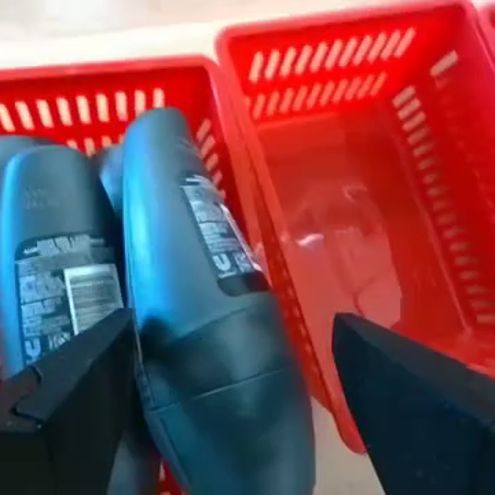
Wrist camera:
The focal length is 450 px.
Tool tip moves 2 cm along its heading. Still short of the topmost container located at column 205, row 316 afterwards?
No.

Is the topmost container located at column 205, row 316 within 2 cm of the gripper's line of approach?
Yes.

